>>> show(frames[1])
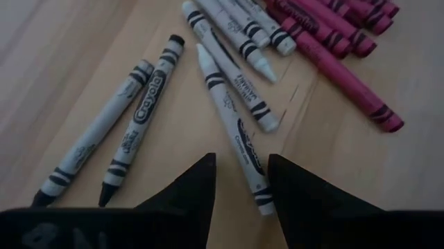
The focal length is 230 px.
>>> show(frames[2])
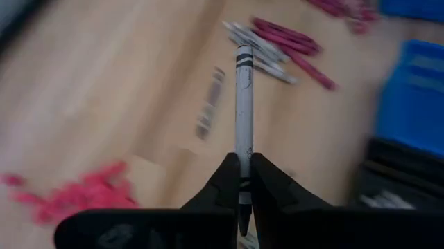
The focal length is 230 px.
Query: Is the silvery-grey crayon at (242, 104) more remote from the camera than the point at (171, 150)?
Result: Nope.
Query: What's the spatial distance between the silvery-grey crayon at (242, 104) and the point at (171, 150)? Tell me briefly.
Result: The silvery-grey crayon at (242, 104) and the point at (171, 150) are 6.6 in apart.
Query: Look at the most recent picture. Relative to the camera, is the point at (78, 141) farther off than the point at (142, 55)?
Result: Nope.
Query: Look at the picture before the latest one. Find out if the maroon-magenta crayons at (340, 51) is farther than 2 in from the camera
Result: Yep.
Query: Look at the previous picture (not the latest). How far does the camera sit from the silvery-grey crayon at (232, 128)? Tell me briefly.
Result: The silvery-grey crayon at (232, 128) is at a depth of 4.2 in.
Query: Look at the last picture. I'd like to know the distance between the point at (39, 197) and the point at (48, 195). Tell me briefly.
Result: Taking depth into account, the point at (39, 197) and the point at (48, 195) are 0.4 in apart.
